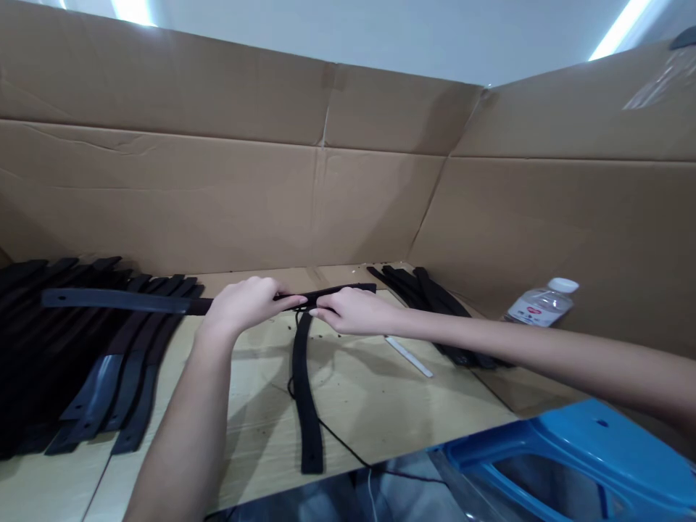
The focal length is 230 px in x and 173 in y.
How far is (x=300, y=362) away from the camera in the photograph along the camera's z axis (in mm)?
390

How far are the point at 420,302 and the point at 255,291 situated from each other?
0.456m

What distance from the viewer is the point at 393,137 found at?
566mm

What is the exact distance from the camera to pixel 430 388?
397mm

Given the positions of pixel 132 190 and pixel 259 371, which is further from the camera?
pixel 132 190

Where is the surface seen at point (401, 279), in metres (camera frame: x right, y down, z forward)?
(0.151, 0.074, 0.691)

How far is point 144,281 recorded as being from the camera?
0.471 meters

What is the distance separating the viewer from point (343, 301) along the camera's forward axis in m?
0.275

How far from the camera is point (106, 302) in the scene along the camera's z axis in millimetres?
223

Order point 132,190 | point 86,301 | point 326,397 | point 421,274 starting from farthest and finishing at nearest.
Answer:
point 421,274 > point 132,190 > point 326,397 > point 86,301

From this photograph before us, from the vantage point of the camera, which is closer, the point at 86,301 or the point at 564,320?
the point at 86,301

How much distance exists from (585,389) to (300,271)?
615mm

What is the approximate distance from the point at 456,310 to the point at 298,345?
395 millimetres

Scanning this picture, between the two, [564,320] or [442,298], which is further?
[442,298]

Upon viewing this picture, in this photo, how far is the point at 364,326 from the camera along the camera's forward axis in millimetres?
253

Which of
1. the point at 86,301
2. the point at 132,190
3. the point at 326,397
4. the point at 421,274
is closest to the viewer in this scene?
the point at 86,301

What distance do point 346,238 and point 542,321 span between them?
1.635ft

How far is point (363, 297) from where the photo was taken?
0.912 feet

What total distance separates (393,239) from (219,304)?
648 mm

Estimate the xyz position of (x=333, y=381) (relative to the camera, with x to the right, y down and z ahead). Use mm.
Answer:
(-26, 265, 374)

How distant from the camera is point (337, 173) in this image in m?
0.582

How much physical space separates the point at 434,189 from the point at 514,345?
2.045ft

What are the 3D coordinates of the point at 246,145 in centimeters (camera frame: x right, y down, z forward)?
(-22.8, -34.5, 48.6)
